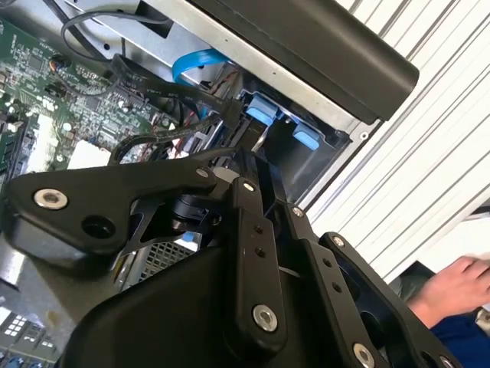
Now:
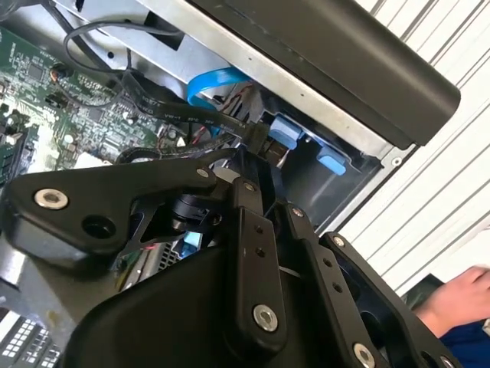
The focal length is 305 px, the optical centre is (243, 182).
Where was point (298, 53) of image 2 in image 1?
[269, 34]
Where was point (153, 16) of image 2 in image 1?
[144, 6]
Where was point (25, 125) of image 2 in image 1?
[26, 114]
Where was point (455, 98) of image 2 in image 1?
[414, 77]
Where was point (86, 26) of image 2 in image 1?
[81, 16]
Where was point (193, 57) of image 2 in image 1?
[180, 44]
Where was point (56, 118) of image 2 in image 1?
[55, 107]
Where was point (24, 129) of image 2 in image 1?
[25, 117]
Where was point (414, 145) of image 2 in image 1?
[379, 120]
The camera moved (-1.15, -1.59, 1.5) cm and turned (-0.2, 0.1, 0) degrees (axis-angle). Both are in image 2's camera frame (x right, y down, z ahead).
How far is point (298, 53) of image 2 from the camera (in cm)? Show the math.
Match in image 1: (269, 34)
Lens distortion: small
With the camera's turn undone = (269, 34) rotated by (0.2, -0.1, 0) degrees = (269, 33)
Parallax in x = 269 - 298 = -29 px
Pixels from centre = 269 - 243 = 26 px
Depth = (focal length * move right - pixels from centre * move ahead) / parallax = (305 * (-1.15) - 26 * 1.5) / (-29) = (-350.75 - 39) / (-29) = -389.75 / (-29) = 13.4 cm
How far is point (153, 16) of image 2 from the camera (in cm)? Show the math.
Match in image 1: (144, 6)
Lens distortion: small
With the camera's turn undone = (144, 6) rotated by (0.2, -0.1, 0) degrees = (143, 4)
Parallax in y = 4 - 16 = -12 px
Pixels from centre = 4 - 182 = -178 px
Depth = (focal length * move down - pixels from centre * move ahead) / parallax = (305 * (-1.59) - (-178) * 1.5) / (-12) = (-484.95 - (-267)) / (-12) = -217.95 / (-12) = 18.2 cm
